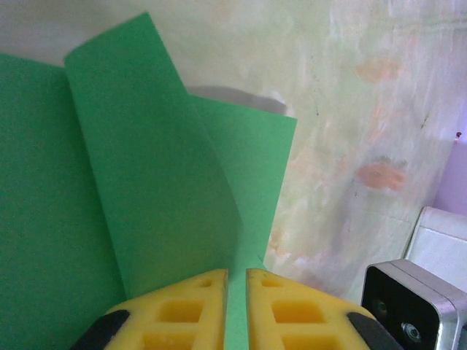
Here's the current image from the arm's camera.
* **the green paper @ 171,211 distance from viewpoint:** 0.07 m
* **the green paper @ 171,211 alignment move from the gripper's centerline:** 0.02 m to the left; 0.03 m up
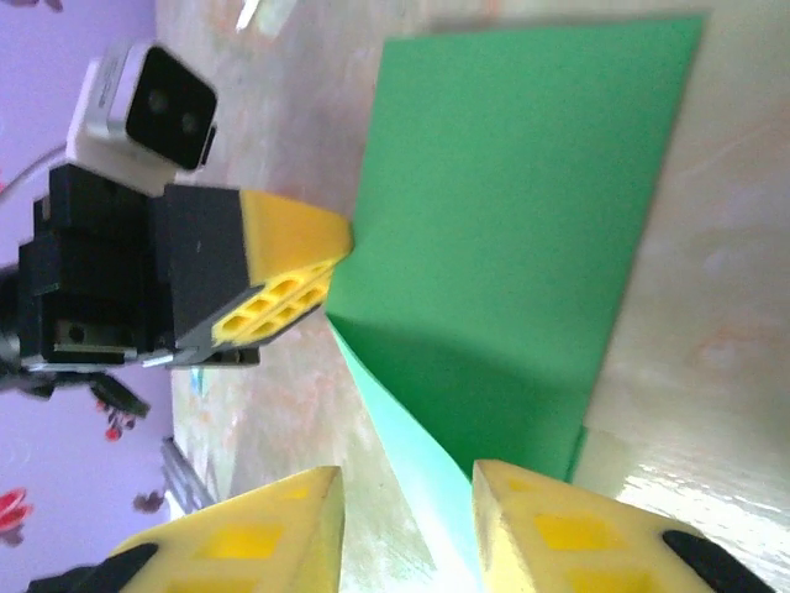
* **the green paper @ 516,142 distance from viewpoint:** 0.14 m
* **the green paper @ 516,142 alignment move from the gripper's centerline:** 0.03 m to the right; 0.05 m up
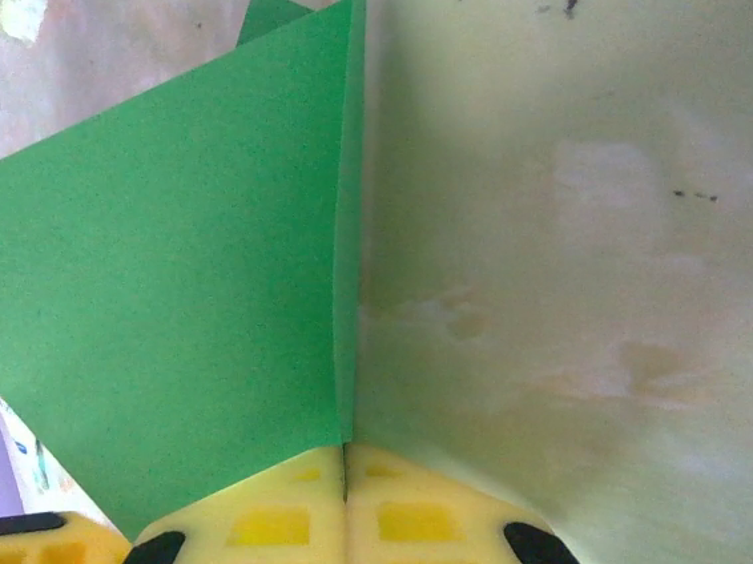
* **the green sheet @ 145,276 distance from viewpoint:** 0.10 m
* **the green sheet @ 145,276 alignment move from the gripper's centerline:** 0.04 m to the left; 0.03 m up
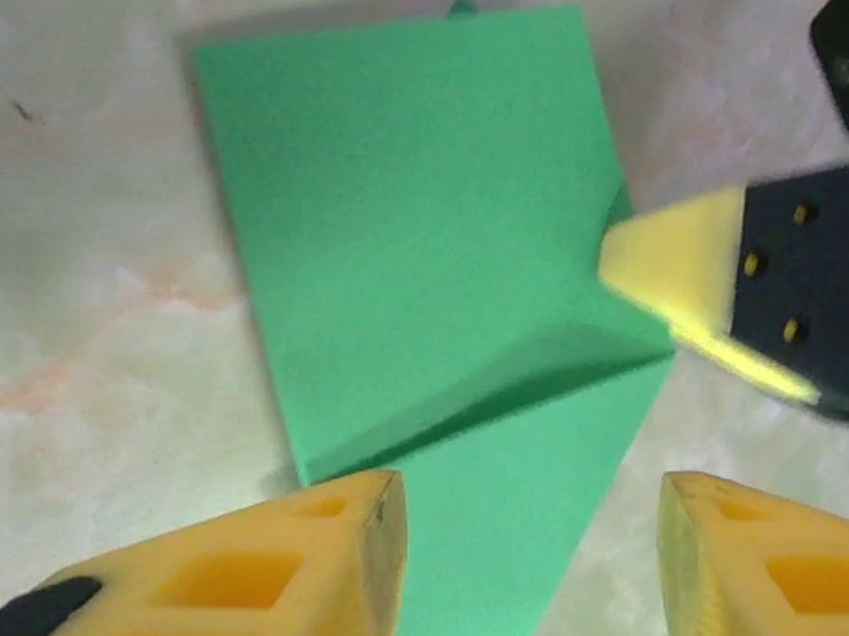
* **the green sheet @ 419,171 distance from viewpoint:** 0.17 m
